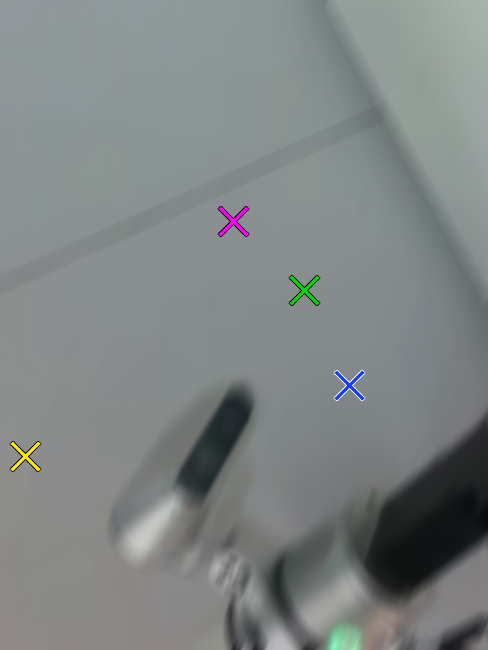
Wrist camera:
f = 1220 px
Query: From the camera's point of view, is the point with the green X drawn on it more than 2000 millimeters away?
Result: nope
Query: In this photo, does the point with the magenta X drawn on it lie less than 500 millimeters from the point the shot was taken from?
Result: nope
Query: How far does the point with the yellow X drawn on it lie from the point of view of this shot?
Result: approx. 854 millimeters
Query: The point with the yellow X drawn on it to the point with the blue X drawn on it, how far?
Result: approx. 229 millimeters
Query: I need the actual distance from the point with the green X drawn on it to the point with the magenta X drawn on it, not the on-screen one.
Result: approx. 72 millimeters
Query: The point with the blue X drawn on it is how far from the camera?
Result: approx. 887 millimeters
